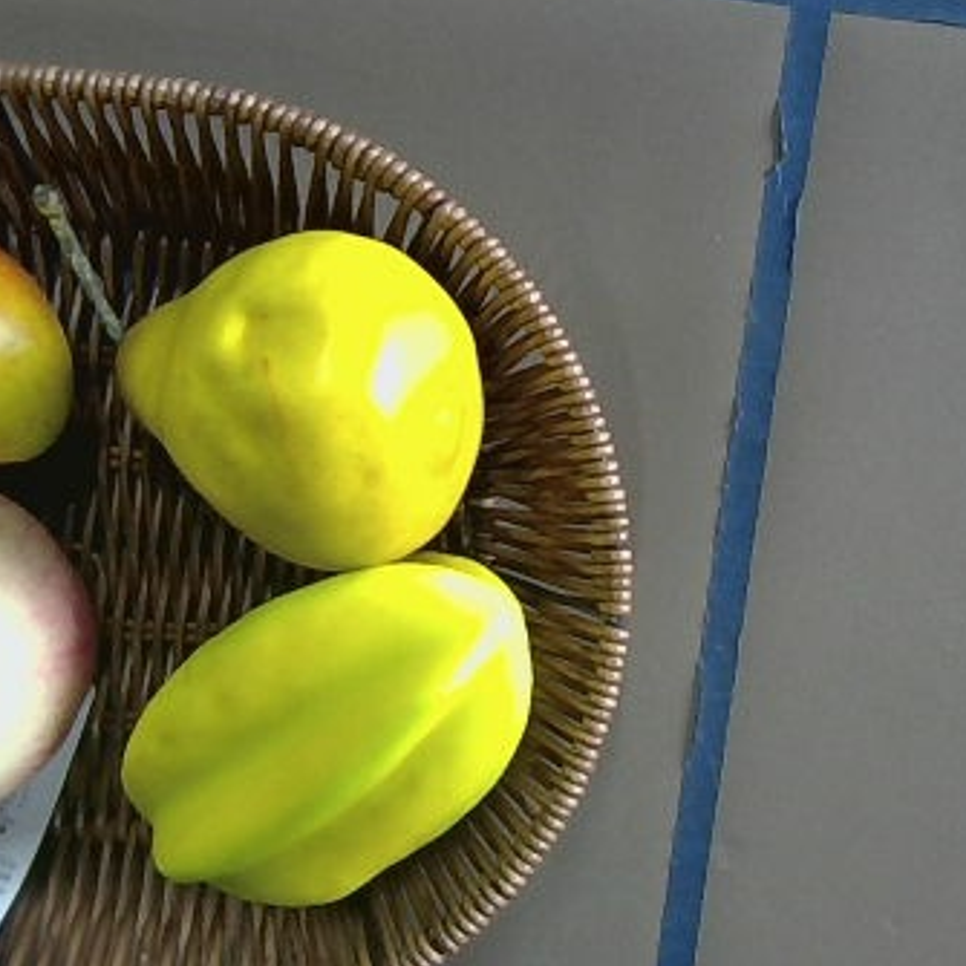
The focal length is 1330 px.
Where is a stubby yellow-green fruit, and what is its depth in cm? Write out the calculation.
Location: (307, 382)
Endpoints: (221, 267), (434, 532)
Size in the image = √((434 - 221)² + (532 - 267)²) = 340 px
Physical size ≈ 7.1 cm
Distance = focal length · physical size / size in the image = 1330 · 7.1 / 340 = 27.8 cm
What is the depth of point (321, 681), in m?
0.29
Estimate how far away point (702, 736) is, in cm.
35.7
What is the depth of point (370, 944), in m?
0.33
